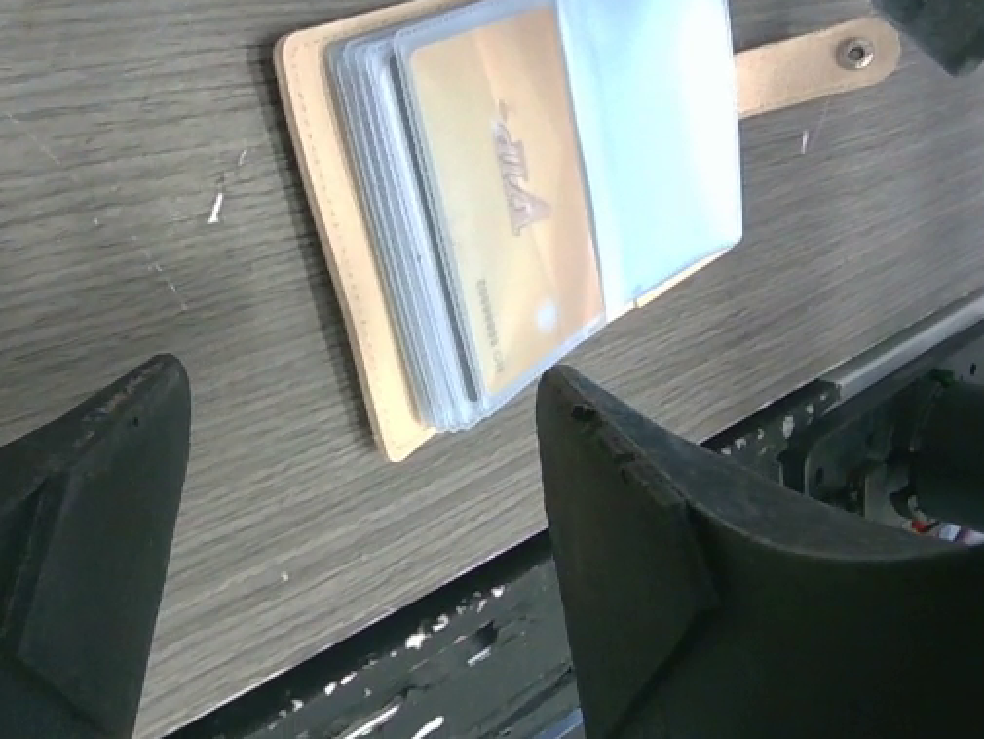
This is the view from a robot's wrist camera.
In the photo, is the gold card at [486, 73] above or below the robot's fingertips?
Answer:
Above.
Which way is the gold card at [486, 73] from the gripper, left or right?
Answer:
Right.
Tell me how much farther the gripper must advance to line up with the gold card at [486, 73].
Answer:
82 mm.
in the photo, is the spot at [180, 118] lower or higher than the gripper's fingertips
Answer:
Higher.
